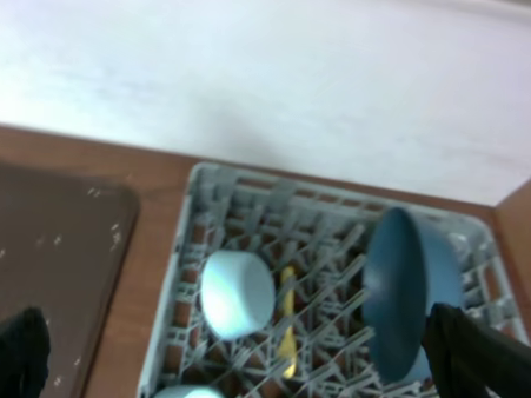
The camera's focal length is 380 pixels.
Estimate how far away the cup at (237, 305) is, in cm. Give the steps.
True size ≈ 10.7 cm
Edge pixels: (237, 251), (237, 337)
Size in the image = 337 - 251 = 86 px
Depth = focal length * true size / size in the image = 380 * 10.7 / 86 = 47.3 cm
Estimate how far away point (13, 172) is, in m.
0.648
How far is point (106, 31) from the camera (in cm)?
53.9
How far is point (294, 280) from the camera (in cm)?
59.5
